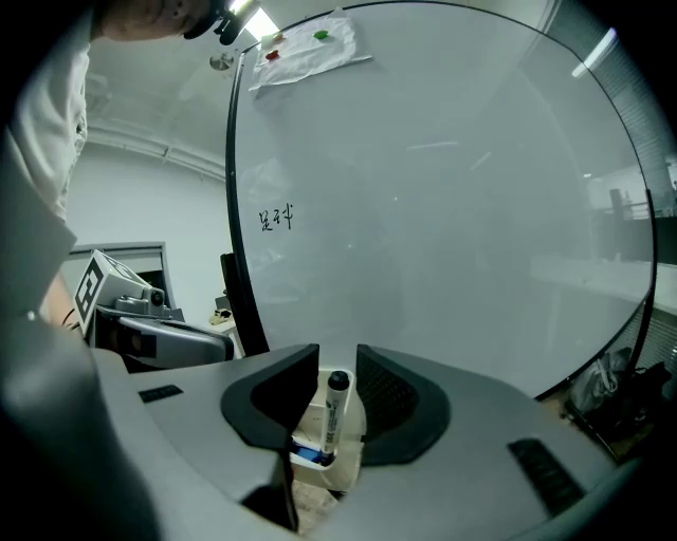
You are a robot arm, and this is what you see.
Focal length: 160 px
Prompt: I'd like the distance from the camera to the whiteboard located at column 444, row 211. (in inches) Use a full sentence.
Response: Seen from the camera, the whiteboard located at column 444, row 211 lies at a depth of 5.2 inches.

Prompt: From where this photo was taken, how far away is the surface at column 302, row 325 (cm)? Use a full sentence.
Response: Measured from the camera, the surface at column 302, row 325 is 18.3 centimeters away.

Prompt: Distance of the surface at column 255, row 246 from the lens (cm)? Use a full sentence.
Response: The camera sees the surface at column 255, row 246 at a depth of 18.9 centimeters.

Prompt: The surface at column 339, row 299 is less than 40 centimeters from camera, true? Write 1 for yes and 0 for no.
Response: 1

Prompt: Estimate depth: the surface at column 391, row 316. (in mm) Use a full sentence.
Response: The surface at column 391, row 316 lies at roughly 155 millimeters from the camera.

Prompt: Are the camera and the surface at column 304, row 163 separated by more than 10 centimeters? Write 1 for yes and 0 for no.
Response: 1

